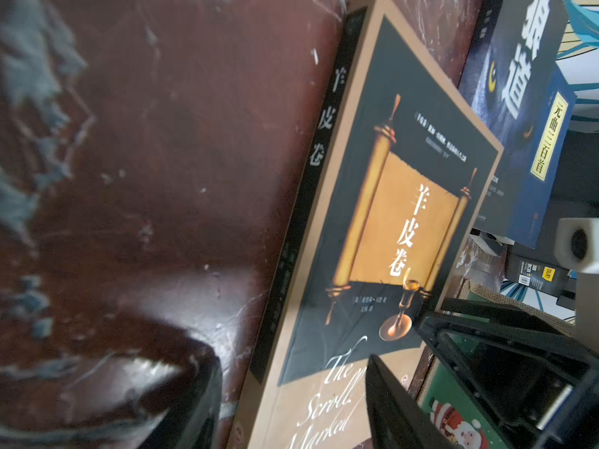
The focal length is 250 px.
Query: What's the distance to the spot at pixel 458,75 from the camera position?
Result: ~17.8 cm
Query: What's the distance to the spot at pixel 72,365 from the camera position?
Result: ~6.3 cm
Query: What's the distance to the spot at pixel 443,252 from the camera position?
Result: ~16.9 cm
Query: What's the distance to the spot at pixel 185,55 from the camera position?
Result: ~6.4 cm
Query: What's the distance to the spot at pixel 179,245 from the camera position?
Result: ~7.5 cm
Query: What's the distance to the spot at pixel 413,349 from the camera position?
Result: ~18.2 cm
